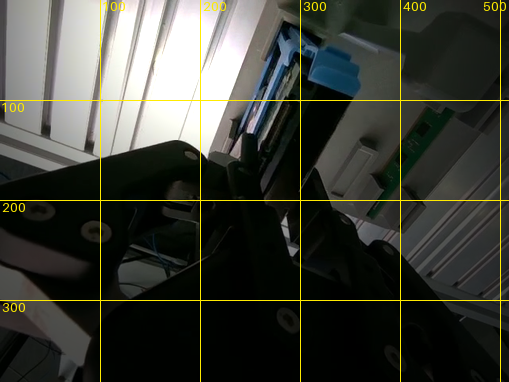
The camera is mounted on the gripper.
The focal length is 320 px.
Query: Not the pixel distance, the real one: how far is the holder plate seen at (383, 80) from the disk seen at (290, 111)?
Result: 17.3 cm
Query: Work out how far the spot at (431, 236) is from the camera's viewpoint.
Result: 33.8 cm
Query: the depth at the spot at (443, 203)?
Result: 31.6 cm
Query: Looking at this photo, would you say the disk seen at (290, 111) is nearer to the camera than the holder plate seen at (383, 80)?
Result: yes
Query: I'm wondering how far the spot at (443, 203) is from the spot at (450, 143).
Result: 7.0 cm
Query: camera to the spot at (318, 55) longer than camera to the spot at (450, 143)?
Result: no
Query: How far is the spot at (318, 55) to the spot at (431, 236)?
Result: 30.8 cm
